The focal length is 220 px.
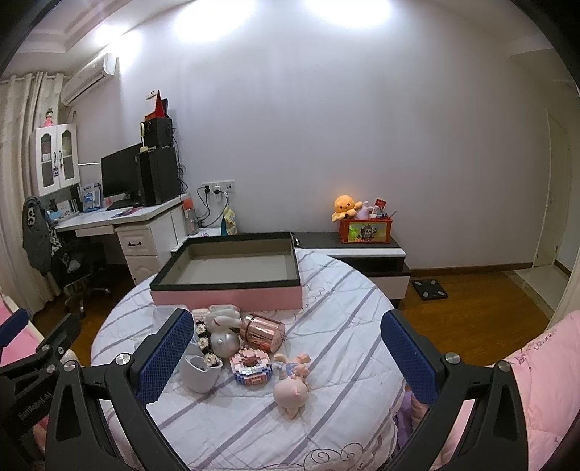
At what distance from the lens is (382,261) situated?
1.274 m

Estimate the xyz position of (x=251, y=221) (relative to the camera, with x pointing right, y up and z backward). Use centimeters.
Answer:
(-24.9, 19.6, -160.2)

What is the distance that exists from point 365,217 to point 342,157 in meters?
0.432

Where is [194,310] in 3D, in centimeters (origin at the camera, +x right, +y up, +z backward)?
(-15.1, -10.4, -34.0)

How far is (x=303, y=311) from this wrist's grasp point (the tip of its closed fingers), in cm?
25.6

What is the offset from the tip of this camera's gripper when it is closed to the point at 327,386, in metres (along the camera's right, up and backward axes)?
(0.050, -0.133, -0.104)

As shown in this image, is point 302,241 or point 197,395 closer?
point 197,395

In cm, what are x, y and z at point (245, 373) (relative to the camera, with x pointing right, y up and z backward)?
(-4.8, -15.2, -23.8)

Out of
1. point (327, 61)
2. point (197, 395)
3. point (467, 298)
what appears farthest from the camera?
point (467, 298)

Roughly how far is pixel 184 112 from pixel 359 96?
1.244 meters

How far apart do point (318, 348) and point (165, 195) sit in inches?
55.59

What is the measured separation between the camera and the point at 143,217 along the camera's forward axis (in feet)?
3.512

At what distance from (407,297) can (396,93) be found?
1.477 m

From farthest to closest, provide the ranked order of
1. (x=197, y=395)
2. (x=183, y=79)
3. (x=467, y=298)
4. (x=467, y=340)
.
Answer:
(x=467, y=298) > (x=183, y=79) > (x=467, y=340) > (x=197, y=395)

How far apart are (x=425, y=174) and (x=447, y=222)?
46.0cm

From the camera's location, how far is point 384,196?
4.771 ft

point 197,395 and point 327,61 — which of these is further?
point 327,61

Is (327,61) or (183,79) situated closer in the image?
(327,61)

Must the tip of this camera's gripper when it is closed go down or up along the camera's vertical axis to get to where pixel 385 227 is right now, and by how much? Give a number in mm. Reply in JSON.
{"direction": "up", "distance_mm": 168}

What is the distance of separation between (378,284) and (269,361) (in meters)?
1.200

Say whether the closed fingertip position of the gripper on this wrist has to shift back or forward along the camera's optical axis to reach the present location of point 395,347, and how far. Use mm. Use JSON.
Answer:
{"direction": "back", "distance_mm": 43}

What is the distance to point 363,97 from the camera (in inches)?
46.79

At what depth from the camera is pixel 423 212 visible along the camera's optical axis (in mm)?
1463

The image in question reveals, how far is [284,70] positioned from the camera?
1155mm

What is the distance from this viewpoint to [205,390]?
0.222 m

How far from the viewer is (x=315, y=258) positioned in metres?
0.547

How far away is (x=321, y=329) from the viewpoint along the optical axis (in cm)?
32.9
